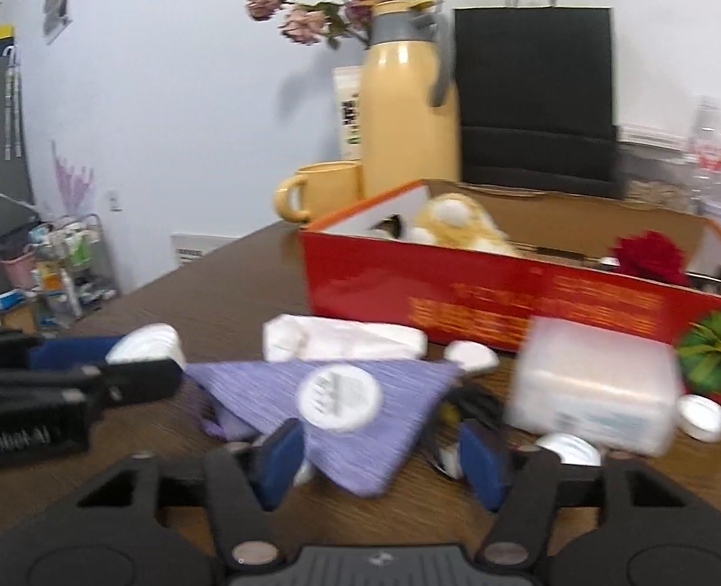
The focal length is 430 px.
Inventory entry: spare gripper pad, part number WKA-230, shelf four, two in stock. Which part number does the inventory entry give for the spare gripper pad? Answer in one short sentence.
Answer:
The part number is WKA-230.
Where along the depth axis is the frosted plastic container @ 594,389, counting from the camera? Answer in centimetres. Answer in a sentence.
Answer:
The camera is 16.8 cm from the frosted plastic container @ 594,389.
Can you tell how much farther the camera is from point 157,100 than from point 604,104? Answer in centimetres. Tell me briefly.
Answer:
About 62.9 cm.
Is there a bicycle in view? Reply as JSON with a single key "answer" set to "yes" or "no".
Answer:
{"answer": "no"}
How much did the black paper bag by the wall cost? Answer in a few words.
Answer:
Can't tell from the photo.
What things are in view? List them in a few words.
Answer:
Jug, mug, red box, plush toy, purple cloth, plastic container, flowers, black bag, white lids, gripper
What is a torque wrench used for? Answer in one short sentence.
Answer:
It tightens a bolt or nut to a set torque.
